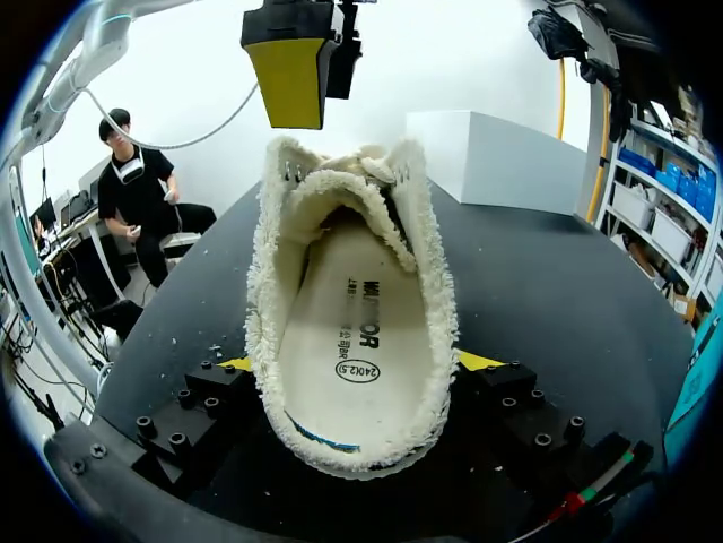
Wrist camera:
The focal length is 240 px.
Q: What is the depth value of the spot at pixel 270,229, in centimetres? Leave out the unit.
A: 8.8
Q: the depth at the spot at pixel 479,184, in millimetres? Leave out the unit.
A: 311
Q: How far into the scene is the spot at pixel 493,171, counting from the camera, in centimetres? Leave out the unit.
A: 29.7
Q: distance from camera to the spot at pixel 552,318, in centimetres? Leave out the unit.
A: 13.8
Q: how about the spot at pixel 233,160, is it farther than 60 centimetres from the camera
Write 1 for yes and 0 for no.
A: 1
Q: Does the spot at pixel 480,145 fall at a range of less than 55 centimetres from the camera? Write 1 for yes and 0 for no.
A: 1
